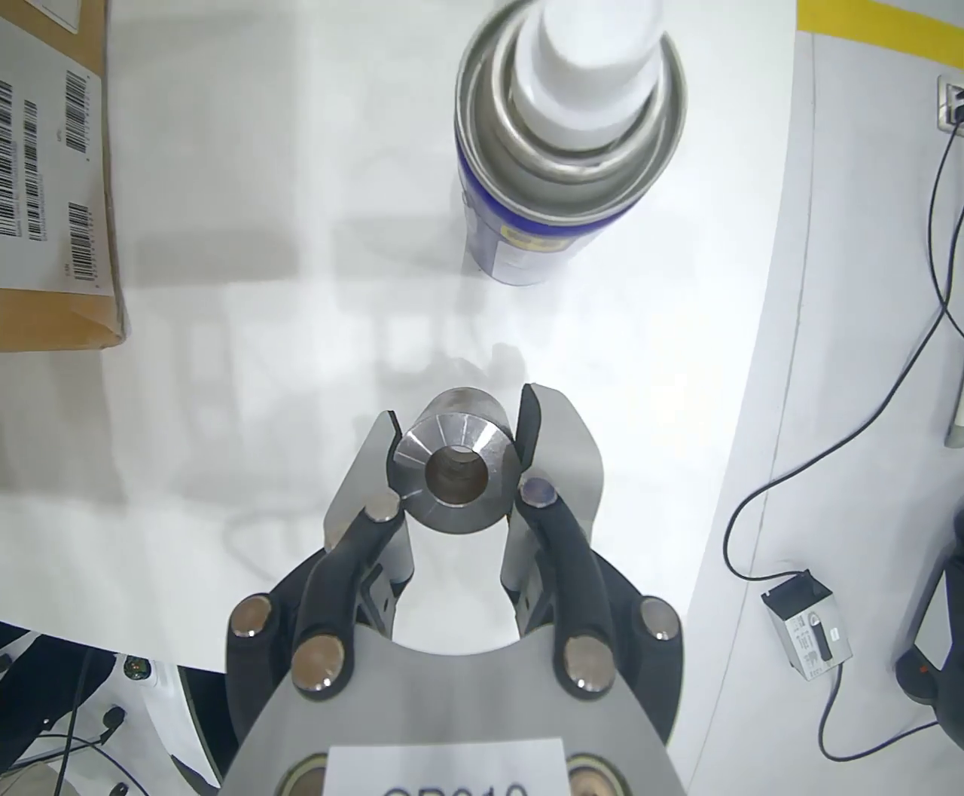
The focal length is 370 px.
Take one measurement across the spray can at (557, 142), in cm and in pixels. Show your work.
Real size ≈ 4.2 cm
Opposite edges: (456, 142), (677, 142)
Apparent size = 677 - 456 = 221 px
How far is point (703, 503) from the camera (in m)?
0.176
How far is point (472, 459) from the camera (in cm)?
10.0
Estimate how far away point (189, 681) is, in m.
0.520
